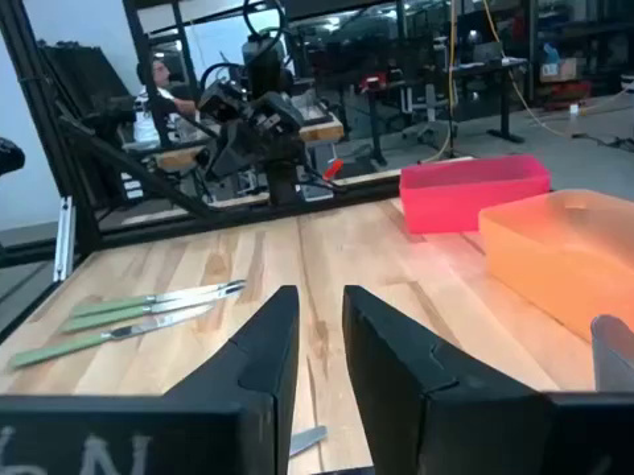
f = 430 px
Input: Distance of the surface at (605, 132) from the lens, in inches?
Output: About 158.1 inches.
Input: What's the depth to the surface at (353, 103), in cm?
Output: That's 443.8 centimetres.
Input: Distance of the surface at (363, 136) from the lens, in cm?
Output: The depth is 455.6 centimetres.
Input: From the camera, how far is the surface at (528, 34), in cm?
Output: Looks like 465.1 centimetres.
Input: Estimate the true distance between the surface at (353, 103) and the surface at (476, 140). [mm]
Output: Roughly 1342 millimetres.
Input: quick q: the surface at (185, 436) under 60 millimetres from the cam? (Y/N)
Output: Y
